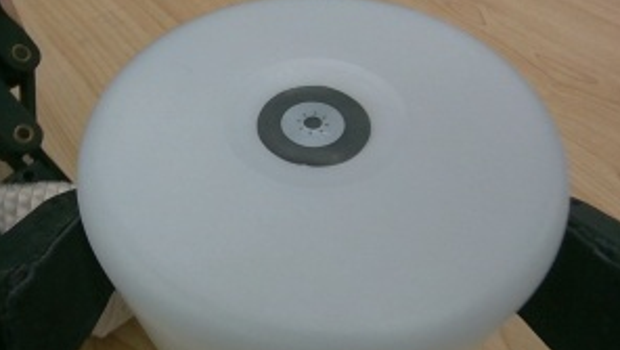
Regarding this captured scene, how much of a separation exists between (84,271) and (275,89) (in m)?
0.043

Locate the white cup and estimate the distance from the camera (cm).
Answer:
(317,208), 5.8 cm

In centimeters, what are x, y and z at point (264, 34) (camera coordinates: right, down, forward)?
(-0.8, -2.4, 7.8)

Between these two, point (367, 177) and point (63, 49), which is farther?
point (63, 49)

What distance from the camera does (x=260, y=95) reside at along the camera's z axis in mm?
70

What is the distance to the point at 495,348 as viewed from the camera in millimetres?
175

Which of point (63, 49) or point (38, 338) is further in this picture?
point (63, 49)

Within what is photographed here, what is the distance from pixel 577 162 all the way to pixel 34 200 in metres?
0.234

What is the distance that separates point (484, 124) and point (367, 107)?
0.017 m

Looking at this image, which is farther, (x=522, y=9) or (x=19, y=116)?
(x=522, y=9)

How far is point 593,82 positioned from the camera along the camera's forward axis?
0.878 feet

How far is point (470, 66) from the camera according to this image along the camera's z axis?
7.6 cm

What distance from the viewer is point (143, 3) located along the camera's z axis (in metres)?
0.314

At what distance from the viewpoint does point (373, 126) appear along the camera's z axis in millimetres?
67

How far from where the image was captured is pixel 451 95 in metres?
0.072

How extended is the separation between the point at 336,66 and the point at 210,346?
0.155 ft

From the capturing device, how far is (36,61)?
4.66 inches

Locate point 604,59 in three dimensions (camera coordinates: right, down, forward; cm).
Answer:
(17.0, -6.7, 28.1)
